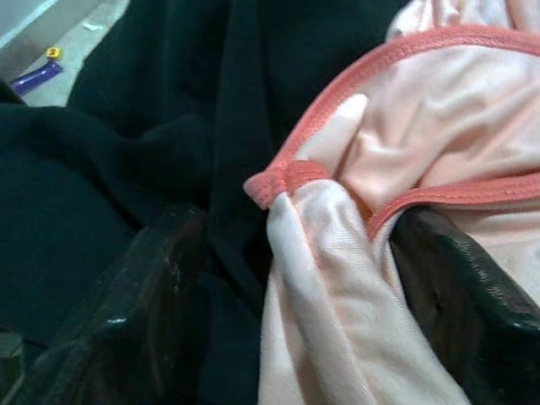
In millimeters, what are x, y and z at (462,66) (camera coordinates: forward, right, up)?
(107, 59, 42)

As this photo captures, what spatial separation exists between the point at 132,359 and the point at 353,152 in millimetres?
83

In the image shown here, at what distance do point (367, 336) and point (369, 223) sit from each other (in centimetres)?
3.6

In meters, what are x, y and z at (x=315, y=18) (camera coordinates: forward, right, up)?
(0.122, 0.015, 0.065)

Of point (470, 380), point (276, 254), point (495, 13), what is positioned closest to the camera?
point (470, 380)

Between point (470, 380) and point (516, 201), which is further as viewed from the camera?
point (516, 201)

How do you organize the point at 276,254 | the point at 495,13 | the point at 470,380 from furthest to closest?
the point at 495,13
the point at 276,254
the point at 470,380

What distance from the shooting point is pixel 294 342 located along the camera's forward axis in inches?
3.05

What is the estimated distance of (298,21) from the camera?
122mm

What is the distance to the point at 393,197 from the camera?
9.9 centimetres

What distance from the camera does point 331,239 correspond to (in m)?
0.08

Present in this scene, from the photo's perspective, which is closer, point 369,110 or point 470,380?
point 470,380

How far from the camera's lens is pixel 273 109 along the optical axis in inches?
4.94

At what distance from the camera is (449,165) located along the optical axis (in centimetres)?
10.1

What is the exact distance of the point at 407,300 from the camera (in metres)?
0.09

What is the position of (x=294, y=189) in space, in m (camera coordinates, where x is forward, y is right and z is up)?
(0.100, 0.006, 0.004)

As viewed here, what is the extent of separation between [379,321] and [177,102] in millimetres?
102

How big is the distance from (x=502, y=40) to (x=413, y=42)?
0.03 metres

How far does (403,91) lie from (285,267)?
6.8cm

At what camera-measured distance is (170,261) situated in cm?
7.0

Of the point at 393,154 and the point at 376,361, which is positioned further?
the point at 393,154

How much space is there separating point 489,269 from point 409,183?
0.04 meters

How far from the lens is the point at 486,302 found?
0.198ft
